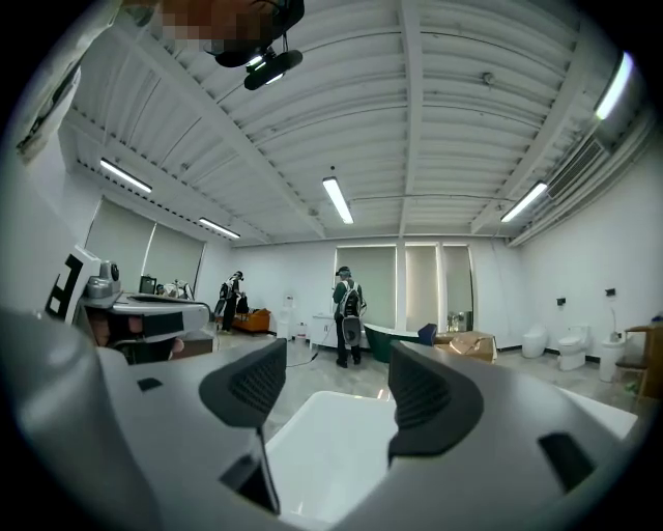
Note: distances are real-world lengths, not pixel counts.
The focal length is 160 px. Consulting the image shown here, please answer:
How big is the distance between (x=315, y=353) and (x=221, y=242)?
5.284 meters

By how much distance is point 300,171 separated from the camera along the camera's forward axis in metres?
2.208

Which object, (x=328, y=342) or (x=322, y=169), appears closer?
(x=322, y=169)

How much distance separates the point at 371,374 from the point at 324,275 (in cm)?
273.8

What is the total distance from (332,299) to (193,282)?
487.7 cm

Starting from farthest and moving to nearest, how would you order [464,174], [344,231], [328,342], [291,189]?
[344,231] > [328,342] > [291,189] > [464,174]

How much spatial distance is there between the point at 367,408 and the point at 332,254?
3.909m

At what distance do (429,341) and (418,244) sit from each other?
8.257ft

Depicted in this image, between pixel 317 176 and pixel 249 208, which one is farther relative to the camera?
pixel 249 208

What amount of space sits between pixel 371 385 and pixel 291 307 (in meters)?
2.933

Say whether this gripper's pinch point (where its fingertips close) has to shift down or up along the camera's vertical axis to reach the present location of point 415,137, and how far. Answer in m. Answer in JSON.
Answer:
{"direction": "up", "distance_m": 1.417}

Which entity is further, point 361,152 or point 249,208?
point 249,208

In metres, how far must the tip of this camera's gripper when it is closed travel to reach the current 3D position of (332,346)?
3.602

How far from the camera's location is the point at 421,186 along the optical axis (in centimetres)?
225.2

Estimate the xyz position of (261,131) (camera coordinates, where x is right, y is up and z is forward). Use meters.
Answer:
(-0.911, 1.668, 1.473)

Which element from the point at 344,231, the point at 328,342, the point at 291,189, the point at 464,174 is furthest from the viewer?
the point at 344,231

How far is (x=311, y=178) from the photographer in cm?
236.6

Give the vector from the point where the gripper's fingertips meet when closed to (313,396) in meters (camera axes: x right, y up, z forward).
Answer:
(-0.115, -0.667, 0.610)

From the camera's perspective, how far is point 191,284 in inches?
168.29

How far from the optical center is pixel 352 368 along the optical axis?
8.026 feet

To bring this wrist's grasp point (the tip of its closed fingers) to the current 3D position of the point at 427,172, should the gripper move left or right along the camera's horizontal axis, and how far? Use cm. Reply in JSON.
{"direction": "right", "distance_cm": 137.9}

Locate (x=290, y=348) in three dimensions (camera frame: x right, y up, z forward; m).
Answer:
(-1.022, -1.883, 3.266)

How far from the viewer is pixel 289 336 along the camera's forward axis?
13.154 ft

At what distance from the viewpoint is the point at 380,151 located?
175.5 centimetres

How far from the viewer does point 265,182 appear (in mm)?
2440

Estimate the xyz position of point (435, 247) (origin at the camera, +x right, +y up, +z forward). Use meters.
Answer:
(2.603, 0.495, 3.666)

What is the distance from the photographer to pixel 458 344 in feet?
6.248
